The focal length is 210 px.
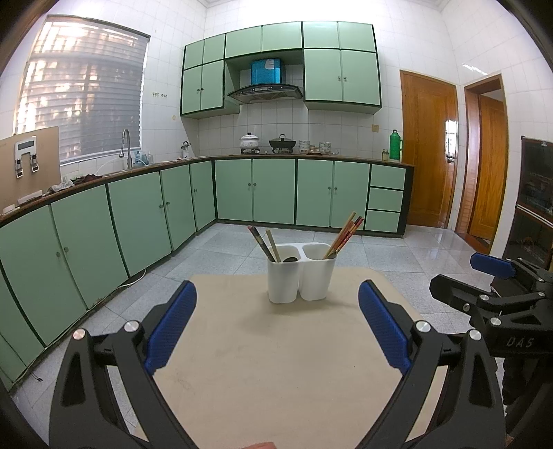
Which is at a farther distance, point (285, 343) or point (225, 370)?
point (285, 343)

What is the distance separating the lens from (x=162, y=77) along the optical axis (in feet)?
5.739

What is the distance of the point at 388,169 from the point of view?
1.820m

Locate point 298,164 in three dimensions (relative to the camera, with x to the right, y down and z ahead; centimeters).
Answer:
(20.4, -61.7, 204.5)

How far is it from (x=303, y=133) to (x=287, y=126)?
225 mm

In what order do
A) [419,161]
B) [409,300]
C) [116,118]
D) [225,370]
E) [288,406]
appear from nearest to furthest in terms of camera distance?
[288,406], [225,370], [409,300], [116,118], [419,161]

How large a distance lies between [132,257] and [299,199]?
1.644 metres

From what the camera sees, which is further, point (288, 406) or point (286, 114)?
point (286, 114)

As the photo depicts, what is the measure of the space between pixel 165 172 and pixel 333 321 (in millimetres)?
1623

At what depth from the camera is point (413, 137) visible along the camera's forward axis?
208.0cm

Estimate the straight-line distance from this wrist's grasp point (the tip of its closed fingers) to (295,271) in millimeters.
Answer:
316

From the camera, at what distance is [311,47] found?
162.1 cm

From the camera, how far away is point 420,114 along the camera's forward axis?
6.358 feet

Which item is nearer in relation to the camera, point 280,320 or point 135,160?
point 280,320

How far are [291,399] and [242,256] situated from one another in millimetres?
1523

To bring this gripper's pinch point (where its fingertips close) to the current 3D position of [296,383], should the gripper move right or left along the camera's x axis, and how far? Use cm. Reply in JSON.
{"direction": "right", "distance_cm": 3.1}

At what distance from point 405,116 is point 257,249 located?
2.345m

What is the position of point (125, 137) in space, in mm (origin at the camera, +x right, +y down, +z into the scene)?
(-1420, -829, 1480)

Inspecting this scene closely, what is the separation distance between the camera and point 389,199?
1.923m

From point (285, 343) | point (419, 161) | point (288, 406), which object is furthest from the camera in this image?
point (419, 161)

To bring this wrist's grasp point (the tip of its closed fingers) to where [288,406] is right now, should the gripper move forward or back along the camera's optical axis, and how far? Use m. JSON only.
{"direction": "forward", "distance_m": 0.107}

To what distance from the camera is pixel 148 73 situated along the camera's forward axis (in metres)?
1.520

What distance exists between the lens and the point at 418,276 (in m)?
1.365

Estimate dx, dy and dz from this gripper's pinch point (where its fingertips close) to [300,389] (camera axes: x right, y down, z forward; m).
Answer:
(0.037, 0.228, 0.137)

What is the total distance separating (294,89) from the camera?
6.123 ft

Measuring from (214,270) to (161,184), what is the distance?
0.805 metres

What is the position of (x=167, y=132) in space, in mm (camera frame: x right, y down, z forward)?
(-1307, -1119, 2089)
